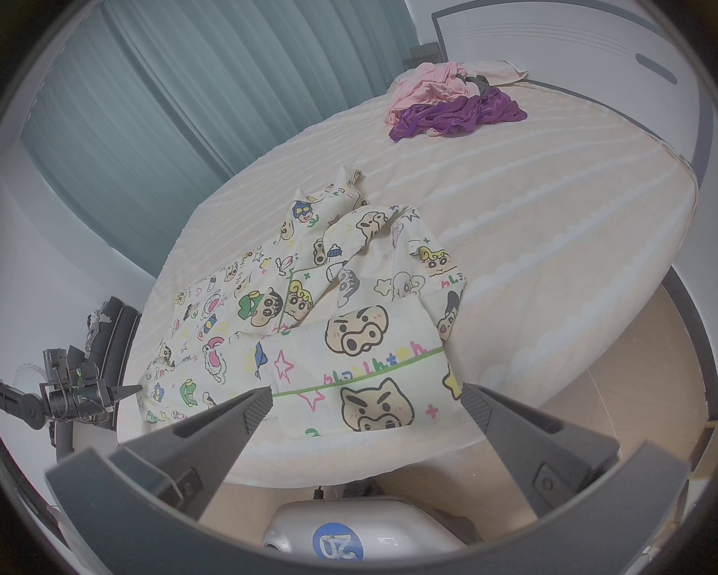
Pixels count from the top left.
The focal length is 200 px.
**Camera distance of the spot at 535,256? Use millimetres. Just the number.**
161

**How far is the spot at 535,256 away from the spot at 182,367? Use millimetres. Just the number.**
507

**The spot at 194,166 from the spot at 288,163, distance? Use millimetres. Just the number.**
1202

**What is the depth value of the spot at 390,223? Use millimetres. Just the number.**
243

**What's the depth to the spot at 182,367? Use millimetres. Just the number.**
250

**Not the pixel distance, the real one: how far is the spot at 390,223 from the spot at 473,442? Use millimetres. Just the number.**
244

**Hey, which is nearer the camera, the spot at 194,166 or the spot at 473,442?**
spot at 473,442

